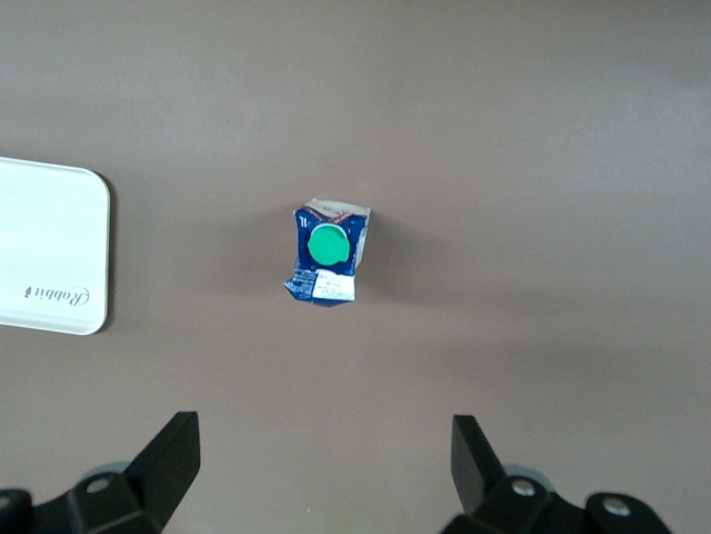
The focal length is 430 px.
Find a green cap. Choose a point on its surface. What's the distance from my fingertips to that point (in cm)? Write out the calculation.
Where the fingertips would meet: at (330, 425), depth ≈ 16.4 cm
Green cap: at (329, 246), depth ≈ 36.0 cm
Ahead = object depth - fingertip depth = 36.0 - 16.4 = 19.6 cm
Right of the fingertips ≈ -1.3 cm
Down from the fingertips ≈ -7.8 cm
Distance = sqrt(ahead^2 + right^2 + down^2) = sqrt(19.6^2 + (-1.3)^2 + (-7.8)^2) = 21.1 cm
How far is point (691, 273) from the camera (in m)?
0.549
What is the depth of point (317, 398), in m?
0.594
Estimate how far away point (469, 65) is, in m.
0.509
